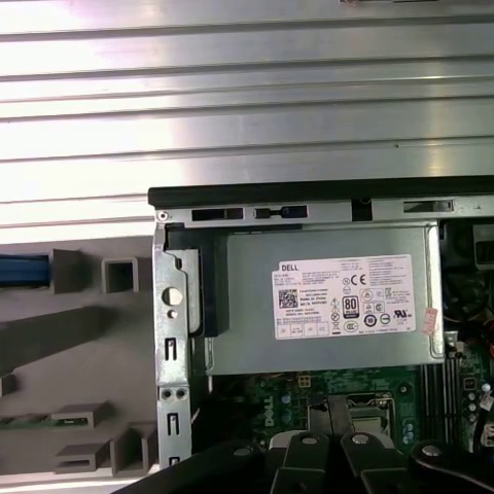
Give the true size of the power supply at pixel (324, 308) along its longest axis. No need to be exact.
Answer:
12 cm
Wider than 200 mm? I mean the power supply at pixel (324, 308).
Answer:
No
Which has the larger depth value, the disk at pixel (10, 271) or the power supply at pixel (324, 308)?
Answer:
The disk
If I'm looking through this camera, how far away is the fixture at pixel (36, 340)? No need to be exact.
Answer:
27 cm
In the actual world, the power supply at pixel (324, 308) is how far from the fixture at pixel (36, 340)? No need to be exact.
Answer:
20 cm
